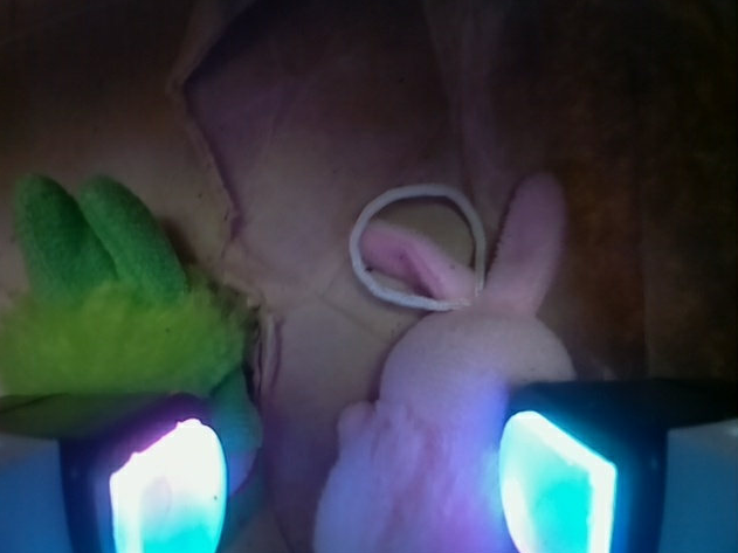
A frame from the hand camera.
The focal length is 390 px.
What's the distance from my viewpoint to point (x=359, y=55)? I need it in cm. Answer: around 10.0cm
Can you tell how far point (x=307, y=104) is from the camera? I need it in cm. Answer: around 9.9cm
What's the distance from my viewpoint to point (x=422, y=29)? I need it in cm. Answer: around 10.0cm
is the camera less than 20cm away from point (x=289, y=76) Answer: yes
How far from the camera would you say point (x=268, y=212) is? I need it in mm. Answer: around 96mm
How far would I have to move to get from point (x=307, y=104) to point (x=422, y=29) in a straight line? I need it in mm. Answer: around 36mm
